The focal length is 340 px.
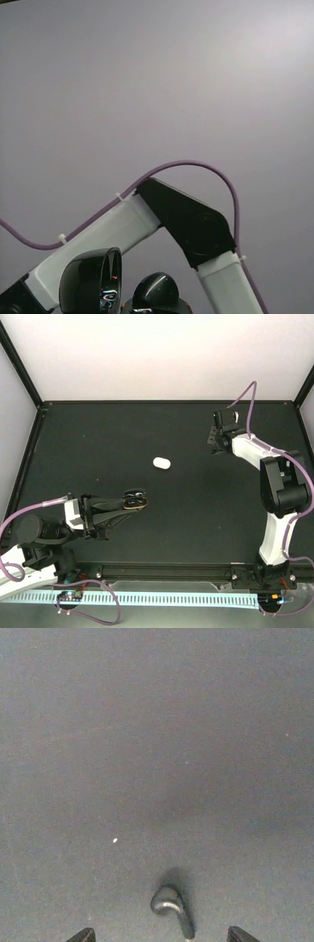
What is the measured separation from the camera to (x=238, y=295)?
1.310 ft

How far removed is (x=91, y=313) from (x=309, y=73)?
0.757 meters

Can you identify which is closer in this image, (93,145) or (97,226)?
(97,226)

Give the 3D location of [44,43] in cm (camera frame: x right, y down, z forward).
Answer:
(-30.3, -30.4, 90.4)

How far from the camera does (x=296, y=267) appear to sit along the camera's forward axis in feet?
2.379

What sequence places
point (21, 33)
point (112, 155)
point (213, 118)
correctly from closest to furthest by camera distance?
point (213, 118) → point (112, 155) → point (21, 33)

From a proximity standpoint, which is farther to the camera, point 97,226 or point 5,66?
point 5,66

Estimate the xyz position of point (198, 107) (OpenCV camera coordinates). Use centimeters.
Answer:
(9.7, -11.6, 79.2)

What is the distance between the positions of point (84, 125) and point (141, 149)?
167 mm

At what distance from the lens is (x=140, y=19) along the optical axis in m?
0.838

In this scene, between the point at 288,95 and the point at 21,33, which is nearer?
the point at 288,95

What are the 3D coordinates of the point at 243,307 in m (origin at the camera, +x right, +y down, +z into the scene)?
(0.102, 0.179, 0.400)

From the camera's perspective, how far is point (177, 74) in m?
0.808

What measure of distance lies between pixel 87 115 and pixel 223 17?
0.405 m

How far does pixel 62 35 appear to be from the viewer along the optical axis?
0.891 m

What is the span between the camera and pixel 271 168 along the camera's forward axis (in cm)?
74.6

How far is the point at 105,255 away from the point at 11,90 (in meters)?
0.919

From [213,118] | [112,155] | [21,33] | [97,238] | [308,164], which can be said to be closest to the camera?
[97,238]

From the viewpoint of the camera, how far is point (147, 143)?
819 mm

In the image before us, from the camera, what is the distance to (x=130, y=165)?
829 millimetres

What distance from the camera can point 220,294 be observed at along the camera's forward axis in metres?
0.400

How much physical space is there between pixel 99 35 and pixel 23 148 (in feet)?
1.185

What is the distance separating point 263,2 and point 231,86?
20.1cm
